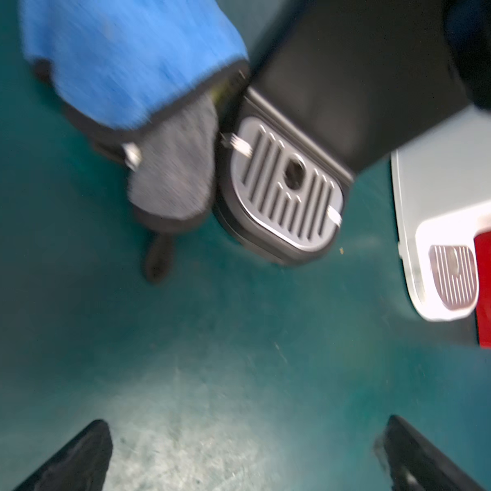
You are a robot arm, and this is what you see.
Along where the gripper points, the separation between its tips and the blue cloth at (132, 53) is 7.0 centimeters.
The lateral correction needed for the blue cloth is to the left.
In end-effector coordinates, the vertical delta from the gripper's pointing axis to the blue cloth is 10.5 centimeters up.
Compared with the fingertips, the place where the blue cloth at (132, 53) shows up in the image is higher.
